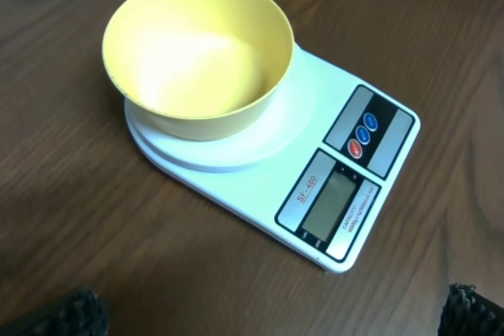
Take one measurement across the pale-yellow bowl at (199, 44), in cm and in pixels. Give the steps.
Actual size ≈ 11.3 cm
Edge pixels: (116, 10), (273, 93)
Apparent size = √((273 − 116)² + (93 − 10)²) = 178 px
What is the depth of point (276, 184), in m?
0.260
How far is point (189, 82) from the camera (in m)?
0.270
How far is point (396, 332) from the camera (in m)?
0.245
